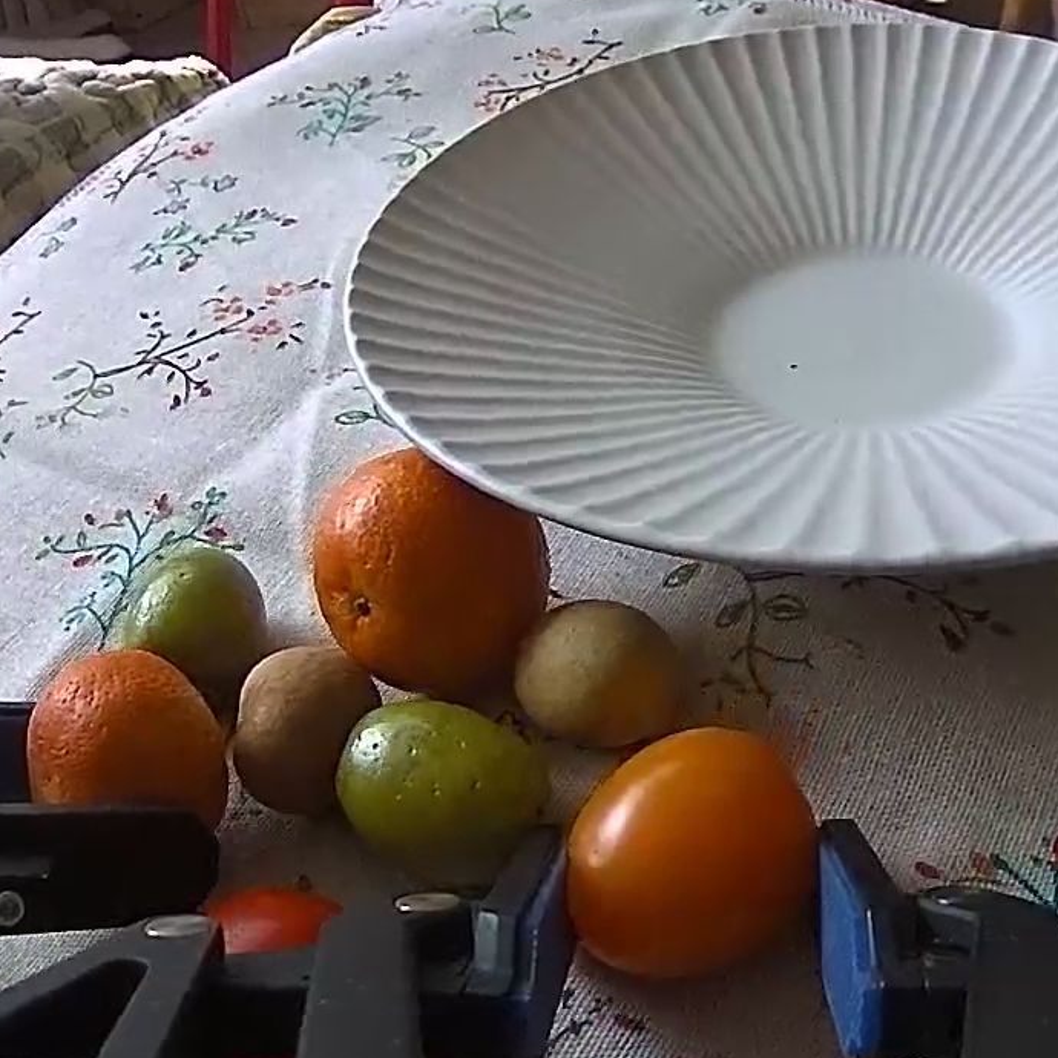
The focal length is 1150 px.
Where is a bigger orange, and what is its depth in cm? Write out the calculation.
Position in the image: (431, 577)
Endpoints: (370, 671), (473, 486)
Span in pixels = sqrt((473 - 370)^2 + (671 - 486)^2) = 212 px
Physical span ≈ 3.5 cm
Distance from the camera = focal length * physical span / span in pixels = 1150 * 3.5 / 212 = 19.0 cm
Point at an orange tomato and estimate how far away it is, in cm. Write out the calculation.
Position in the image: (695, 847)
Endpoints: (635, 754), (738, 960)
Span in pixels = sqrt((738 - 635)^2 + (960 - 754)^2) = 230 px
Physical span ≈ 2.8 cm
Distance from the camera = focal length * physical span / span in pixels = 1150 * 2.8 / 230 = 14.0 cm
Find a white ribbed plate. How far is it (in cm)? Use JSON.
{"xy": [925, 293], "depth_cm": 25.5}
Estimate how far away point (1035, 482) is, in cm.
17.8
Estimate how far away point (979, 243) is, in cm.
26.0
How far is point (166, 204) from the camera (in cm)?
34.2
